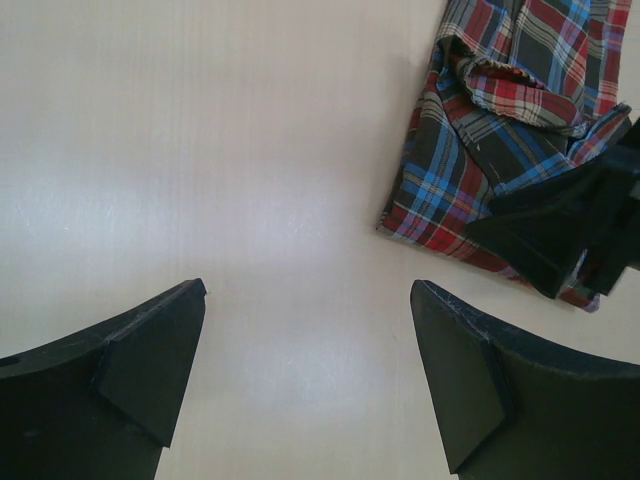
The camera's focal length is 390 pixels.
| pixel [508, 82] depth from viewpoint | 32.6 centimetres |
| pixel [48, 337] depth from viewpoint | 23.2 centimetres |
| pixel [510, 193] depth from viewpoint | 30.3 centimetres |
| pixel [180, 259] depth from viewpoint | 26.3 centimetres |
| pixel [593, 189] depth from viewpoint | 21.2 centimetres |
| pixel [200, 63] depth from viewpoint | 27.4 centimetres |
